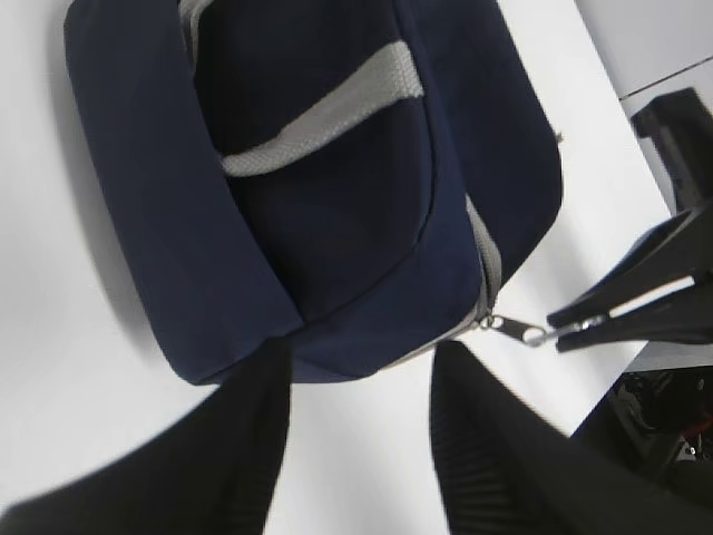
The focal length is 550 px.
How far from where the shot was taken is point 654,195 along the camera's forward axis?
2.363ft

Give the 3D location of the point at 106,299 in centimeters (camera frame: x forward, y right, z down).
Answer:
(34.4, -15.6, 3.1)

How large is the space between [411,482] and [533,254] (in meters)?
0.260

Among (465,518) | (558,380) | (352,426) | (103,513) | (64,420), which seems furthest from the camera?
(558,380)

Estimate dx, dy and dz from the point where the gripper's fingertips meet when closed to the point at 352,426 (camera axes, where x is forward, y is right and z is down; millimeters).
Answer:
(294, -5, 102)

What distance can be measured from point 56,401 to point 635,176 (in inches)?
26.78

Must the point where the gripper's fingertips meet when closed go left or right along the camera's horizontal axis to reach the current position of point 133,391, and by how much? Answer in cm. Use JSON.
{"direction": "left", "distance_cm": 14.0}

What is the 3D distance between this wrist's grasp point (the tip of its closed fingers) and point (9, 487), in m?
0.274

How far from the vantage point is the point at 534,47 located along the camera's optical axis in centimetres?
65.2

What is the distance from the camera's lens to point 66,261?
1.108 feet

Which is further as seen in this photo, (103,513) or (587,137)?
(587,137)

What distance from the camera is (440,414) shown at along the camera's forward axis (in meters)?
0.111

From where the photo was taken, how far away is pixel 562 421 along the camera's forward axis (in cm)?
53.5

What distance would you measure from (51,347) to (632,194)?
65.3 centimetres

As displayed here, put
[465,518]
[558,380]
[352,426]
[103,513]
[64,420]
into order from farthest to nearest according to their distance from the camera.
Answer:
[558,380] > [352,426] > [64,420] > [465,518] > [103,513]

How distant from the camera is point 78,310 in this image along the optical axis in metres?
0.335

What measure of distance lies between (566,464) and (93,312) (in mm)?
327

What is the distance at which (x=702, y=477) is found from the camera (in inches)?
21.32

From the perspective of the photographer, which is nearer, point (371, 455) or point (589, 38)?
point (371, 455)

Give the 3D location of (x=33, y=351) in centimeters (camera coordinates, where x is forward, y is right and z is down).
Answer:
(31.7, -18.5, 5.9)

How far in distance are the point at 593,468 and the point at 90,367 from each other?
0.324 meters

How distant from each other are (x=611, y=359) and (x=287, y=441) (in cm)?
38.5

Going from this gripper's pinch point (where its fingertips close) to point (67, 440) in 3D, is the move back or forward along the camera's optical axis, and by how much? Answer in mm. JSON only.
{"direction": "forward", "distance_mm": 195}

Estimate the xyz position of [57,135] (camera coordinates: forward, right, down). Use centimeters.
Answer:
(35.3, -19.1, -7.2)

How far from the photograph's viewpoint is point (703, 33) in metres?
0.634

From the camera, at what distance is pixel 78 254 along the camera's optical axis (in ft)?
1.123

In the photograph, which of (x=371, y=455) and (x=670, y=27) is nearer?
(x=371, y=455)
